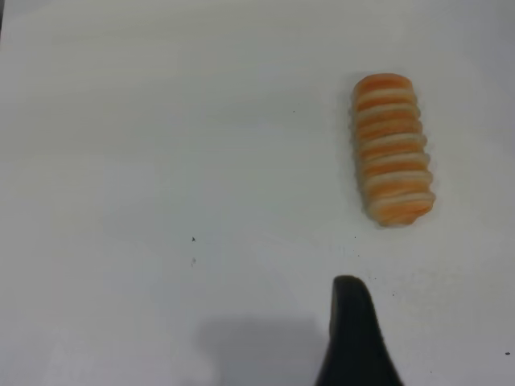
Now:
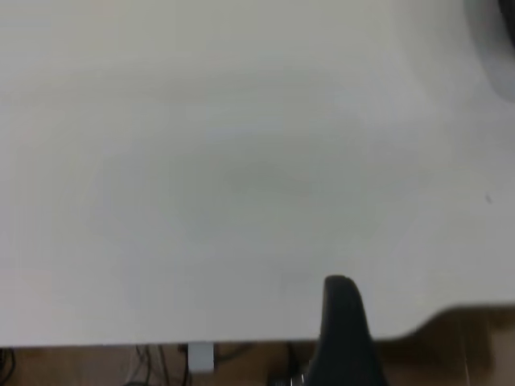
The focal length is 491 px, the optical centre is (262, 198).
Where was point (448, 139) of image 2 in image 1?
[467, 292]
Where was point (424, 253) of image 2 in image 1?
out of view
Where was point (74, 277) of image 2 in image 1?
out of view
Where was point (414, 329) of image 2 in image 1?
out of view
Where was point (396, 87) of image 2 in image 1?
[413, 232]
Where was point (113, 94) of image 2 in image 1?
[129, 241]
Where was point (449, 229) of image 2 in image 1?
out of view
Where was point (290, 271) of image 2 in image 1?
out of view
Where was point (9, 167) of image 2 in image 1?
[29, 323]
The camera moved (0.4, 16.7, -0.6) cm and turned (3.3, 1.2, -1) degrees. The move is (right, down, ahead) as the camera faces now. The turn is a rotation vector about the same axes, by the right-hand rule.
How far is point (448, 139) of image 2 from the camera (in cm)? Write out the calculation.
In image 1: (467, 292)
Lens distortion: small
Without the rotation = (467, 292) rotated by (-3.3, -1.2, 1) degrees = (456, 324)
Parallax in y = 324 - 139 = 185 px
Pixels from centre = 324 - 198 = 126 px
Depth = (focal length · move down - pixels from centre · move ahead) / parallax = (491 · 16.7 - 126 · (-0.6)) / 185 = (8199.7 - (-75.6)) / 185 = 8275.3 / 185 = 44.7 cm
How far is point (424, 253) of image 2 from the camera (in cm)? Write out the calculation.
In image 1: out of view, so can't triangulate
Estimated depth ≈ 41.4 cm
